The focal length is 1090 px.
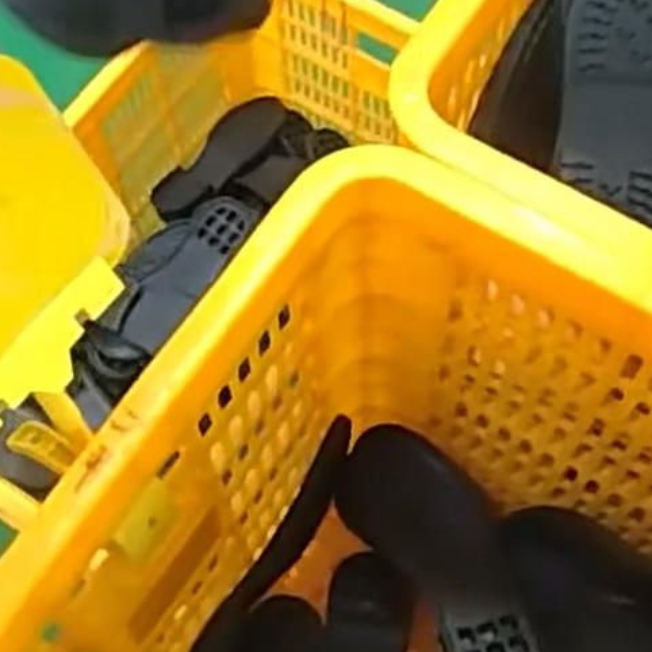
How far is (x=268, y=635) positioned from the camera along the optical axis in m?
0.753

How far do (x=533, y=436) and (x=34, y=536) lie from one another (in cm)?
33.3

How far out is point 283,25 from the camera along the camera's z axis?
122.4 centimetres

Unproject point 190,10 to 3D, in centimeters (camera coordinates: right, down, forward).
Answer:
(-6.5, -15.0, 52.9)

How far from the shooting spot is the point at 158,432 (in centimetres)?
47.2

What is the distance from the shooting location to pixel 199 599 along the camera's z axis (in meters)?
0.662

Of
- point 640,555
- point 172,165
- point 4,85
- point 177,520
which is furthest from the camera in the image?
point 172,165

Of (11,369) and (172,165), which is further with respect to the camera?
(172,165)

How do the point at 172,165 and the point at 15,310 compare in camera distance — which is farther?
the point at 172,165

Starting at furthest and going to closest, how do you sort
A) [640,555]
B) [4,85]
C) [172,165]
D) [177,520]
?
[172,165]
[640,555]
[177,520]
[4,85]

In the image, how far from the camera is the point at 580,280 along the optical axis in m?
0.489

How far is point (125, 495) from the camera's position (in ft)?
1.532

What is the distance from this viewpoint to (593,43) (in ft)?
1.964

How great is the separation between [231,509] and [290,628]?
17.4 cm

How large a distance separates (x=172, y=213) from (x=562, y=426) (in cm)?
69.9

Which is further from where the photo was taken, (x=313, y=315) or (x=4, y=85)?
(x=313, y=315)

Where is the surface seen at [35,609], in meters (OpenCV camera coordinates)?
(-0.120, 0.118, 0.444)

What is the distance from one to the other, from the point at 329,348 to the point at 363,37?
0.627m

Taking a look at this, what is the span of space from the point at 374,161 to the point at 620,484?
26.8 centimetres

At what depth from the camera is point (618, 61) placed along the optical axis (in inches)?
23.52

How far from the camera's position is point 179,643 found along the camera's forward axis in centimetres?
66.2

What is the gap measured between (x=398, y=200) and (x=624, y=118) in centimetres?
15.4

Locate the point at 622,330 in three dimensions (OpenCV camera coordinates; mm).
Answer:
(136, 3, 499)
